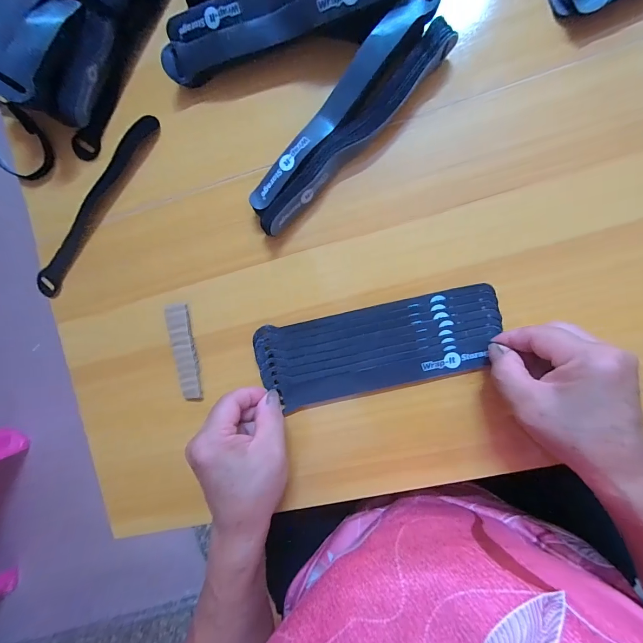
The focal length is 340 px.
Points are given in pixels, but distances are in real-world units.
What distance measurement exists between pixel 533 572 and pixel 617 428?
9.5 cm

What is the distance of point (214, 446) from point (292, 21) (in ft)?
1.046

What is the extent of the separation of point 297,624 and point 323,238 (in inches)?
10.70

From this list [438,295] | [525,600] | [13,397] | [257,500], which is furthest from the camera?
[13,397]

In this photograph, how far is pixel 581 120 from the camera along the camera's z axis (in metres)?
0.260

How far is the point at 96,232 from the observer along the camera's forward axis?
0.319m

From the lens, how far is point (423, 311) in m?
0.280

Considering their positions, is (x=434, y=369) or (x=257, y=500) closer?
(x=257, y=500)

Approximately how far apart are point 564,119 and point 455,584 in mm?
331

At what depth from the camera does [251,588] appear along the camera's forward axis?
0.854 feet

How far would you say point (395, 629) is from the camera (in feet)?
0.627

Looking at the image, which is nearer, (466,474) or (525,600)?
(525,600)

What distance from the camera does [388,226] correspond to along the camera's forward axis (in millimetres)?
288

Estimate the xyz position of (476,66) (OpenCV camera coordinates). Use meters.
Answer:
(0.121, -0.200, 0.269)

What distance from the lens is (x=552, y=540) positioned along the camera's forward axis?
294 millimetres

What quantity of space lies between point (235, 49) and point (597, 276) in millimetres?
344

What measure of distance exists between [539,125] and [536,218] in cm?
7.0

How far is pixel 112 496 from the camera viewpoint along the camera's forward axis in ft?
1.102

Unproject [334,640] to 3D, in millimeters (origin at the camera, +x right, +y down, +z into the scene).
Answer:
(7, 176, 188)

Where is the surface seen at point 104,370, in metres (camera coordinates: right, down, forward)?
(-0.212, 0.048, 0.334)

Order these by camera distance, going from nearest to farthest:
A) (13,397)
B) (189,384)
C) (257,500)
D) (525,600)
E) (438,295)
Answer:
(525,600) < (257,500) < (438,295) < (189,384) < (13,397)

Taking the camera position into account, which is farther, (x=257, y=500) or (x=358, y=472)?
(x=358, y=472)

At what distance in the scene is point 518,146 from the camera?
265mm
